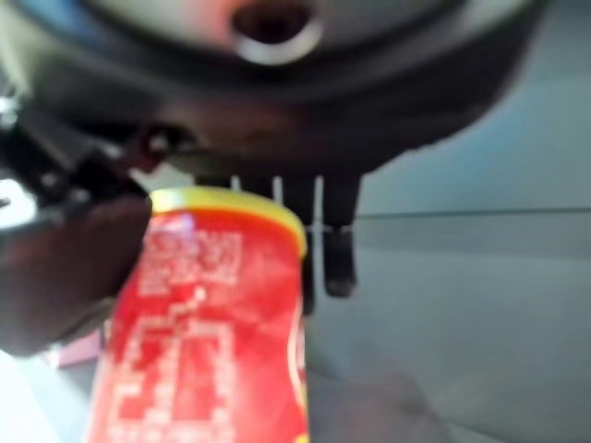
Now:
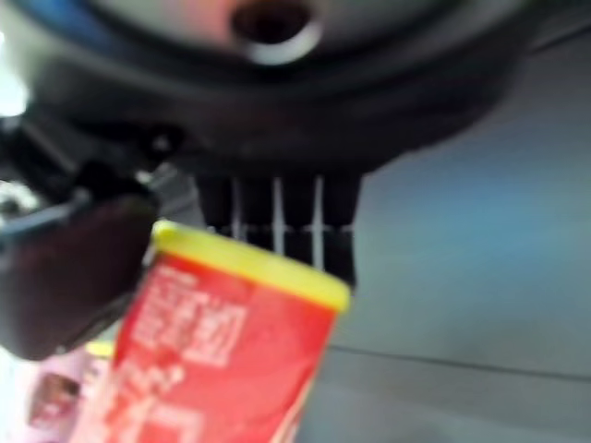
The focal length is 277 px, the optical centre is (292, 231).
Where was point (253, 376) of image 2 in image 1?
hidden
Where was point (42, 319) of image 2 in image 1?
on the gripper
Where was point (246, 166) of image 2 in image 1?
on the gripper
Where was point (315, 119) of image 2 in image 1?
on the gripper
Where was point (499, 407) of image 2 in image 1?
[413, 243]
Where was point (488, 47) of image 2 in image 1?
on the gripper
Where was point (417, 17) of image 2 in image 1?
on the gripper
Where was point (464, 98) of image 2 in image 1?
on the gripper
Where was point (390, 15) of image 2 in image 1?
on the gripper
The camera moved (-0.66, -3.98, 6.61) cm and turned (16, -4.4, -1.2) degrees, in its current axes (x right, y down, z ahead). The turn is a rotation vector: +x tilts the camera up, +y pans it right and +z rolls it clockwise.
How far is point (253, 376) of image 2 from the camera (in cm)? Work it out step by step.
Match in image 1: hidden, so can't triangulate
Estimated depth ≈ 9.4 cm
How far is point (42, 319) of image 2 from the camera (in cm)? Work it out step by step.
Match in image 1: it moves with the camera, so can't triangulate
Estimated depth ≈ 8.2 cm
